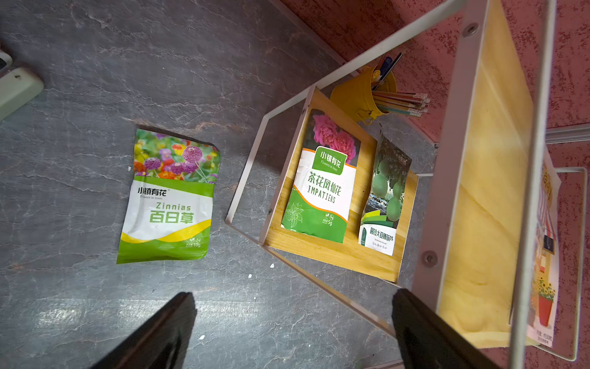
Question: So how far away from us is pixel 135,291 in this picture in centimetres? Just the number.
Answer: 30.1

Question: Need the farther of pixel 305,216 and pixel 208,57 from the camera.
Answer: pixel 208,57

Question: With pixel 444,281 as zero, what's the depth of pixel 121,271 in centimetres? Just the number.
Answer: 19.8

